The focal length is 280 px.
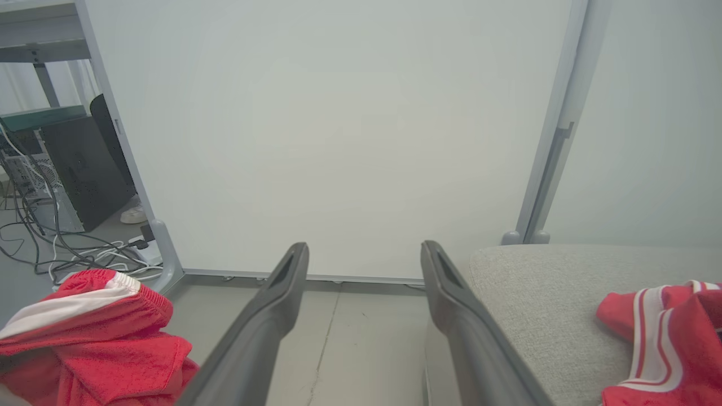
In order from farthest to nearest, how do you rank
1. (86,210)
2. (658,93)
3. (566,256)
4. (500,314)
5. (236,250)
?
(86,210)
(236,250)
(658,93)
(566,256)
(500,314)

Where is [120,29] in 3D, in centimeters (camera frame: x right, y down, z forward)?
(-47.6, -34.7, 52.9)

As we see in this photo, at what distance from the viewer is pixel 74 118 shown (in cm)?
112.6

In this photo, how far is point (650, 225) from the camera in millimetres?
642

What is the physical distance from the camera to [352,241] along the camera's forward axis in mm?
718

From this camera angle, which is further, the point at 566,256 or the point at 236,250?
the point at 236,250

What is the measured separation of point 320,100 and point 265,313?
0.555 meters

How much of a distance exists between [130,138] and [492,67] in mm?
799

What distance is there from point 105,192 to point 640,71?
1.881m

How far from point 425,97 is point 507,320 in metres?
0.430

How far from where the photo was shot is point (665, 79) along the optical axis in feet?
1.657

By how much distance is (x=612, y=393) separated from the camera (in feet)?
0.572

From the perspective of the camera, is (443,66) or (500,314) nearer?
(500,314)

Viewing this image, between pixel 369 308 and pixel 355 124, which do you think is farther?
pixel 369 308

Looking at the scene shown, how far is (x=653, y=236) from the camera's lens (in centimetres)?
65.1

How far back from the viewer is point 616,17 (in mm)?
473

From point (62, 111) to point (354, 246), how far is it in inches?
52.87

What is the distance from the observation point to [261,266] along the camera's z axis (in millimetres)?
774

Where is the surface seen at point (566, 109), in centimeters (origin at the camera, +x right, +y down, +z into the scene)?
(42.0, -18.9, 54.7)

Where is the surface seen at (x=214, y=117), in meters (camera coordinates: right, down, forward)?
(-0.313, -0.186, 0.596)

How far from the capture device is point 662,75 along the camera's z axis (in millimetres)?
502

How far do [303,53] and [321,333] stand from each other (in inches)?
24.43

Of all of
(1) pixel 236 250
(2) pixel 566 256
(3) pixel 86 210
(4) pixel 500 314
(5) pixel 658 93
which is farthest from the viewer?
(3) pixel 86 210
